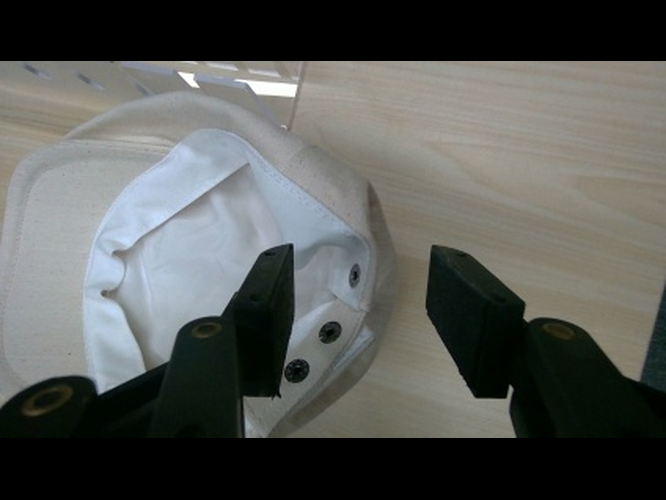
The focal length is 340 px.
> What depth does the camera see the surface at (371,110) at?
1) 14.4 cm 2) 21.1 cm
2
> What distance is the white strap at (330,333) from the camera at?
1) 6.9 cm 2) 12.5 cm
2
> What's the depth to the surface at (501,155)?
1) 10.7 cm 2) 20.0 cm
2
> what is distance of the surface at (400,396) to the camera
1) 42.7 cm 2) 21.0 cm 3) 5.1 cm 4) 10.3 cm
2
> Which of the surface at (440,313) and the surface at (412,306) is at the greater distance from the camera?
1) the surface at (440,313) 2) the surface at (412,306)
2
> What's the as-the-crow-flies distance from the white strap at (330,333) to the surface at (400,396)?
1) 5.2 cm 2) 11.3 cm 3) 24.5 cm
2
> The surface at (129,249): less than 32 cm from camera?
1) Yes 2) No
1
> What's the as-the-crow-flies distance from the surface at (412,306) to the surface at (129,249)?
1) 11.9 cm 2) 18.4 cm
2
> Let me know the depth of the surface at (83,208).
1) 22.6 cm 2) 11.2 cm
1
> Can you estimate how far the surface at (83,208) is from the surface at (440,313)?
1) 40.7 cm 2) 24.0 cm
2
